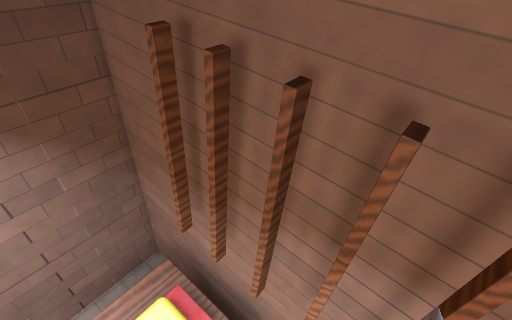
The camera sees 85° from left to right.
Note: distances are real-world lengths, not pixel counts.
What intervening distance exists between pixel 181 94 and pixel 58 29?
601 millimetres

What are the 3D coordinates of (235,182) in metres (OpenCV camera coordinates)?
(-0.083, 0.091, 1.125)

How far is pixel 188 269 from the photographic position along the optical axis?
2.157m

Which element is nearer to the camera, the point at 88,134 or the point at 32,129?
the point at 32,129

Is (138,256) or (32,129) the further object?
(138,256)

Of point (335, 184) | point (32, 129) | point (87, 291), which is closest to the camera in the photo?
point (335, 184)

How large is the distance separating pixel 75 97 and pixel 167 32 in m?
0.856

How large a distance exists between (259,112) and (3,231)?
143.4cm

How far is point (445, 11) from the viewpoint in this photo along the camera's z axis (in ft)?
1.507

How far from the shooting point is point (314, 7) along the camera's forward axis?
1.947 feet

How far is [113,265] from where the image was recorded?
211.0 centimetres

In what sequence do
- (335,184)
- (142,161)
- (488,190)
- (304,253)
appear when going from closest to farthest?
(488,190), (335,184), (304,253), (142,161)

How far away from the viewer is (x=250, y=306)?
1.672 meters

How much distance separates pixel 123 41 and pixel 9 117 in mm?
569

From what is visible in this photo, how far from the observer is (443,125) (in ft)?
1.774

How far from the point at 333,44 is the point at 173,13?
0.561 metres

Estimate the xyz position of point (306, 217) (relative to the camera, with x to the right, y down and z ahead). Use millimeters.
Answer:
(171, 194, 940)

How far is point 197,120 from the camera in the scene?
109.0cm

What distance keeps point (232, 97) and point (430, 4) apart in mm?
569

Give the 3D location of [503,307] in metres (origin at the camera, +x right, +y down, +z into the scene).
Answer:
(0.568, 0.338, 0.638)

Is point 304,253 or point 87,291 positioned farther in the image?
point 87,291

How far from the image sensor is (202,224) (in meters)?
1.553

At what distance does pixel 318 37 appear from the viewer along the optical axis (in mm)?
619
